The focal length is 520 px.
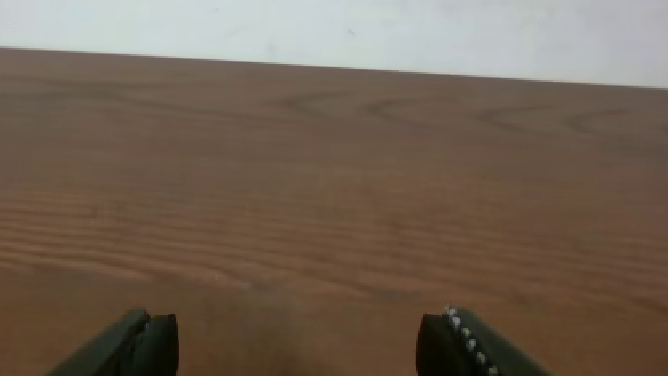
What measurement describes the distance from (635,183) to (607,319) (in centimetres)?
17.7

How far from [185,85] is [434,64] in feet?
0.945

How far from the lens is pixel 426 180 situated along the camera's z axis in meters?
0.439

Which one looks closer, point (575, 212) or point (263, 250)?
point (263, 250)

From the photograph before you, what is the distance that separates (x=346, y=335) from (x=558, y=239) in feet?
0.604

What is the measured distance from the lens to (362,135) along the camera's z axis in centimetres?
49.1

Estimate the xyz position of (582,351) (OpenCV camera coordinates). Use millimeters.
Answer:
(140, 92, 310)

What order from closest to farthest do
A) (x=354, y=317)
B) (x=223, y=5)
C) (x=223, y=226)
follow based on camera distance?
(x=354, y=317) → (x=223, y=226) → (x=223, y=5)

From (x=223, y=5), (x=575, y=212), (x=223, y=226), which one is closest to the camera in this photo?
(x=223, y=226)

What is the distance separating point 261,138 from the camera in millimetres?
472

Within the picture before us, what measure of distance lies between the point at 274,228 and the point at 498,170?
208mm

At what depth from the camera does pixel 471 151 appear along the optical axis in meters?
0.481

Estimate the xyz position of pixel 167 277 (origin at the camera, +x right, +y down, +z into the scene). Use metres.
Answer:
(-0.106, 0.056, 0.327)

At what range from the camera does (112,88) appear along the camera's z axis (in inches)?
20.91

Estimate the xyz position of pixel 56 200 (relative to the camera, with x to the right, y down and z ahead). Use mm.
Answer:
(-207, 10, 377)

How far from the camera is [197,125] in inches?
18.99

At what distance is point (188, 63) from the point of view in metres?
0.598

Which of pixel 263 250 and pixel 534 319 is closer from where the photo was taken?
pixel 534 319

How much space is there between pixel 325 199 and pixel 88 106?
0.878ft

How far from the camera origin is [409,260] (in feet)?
1.181

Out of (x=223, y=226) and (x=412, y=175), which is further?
(x=412, y=175)

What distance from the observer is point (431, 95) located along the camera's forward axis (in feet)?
1.869

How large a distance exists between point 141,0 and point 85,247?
347 millimetres
